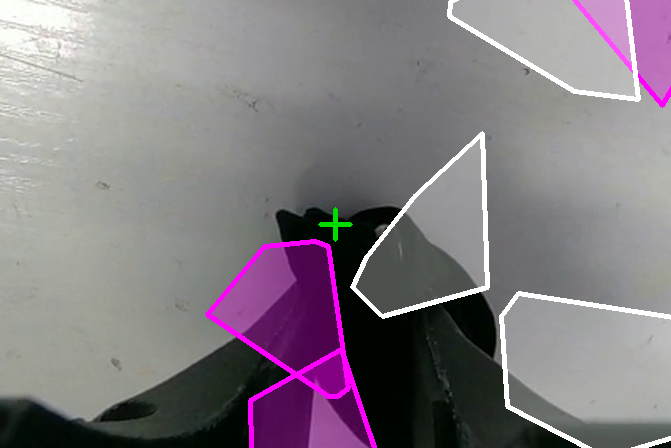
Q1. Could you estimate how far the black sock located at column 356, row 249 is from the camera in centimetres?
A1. approximately 14.5 centimetres

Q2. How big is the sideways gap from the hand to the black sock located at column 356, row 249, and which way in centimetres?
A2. 0.2 centimetres to the left

